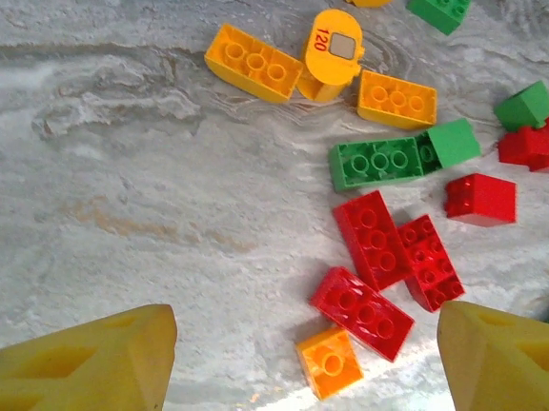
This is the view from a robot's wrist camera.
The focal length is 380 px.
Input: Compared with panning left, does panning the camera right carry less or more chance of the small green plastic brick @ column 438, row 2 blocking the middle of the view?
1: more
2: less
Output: 1
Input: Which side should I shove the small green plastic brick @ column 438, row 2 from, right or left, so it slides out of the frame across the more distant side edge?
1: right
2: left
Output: 1
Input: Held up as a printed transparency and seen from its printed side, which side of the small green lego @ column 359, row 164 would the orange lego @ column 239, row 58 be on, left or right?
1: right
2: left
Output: 2
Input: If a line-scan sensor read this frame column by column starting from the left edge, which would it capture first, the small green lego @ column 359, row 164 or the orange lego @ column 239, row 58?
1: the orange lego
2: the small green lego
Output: 1
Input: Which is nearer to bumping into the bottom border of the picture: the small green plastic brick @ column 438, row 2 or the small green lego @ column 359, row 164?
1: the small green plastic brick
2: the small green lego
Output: 2
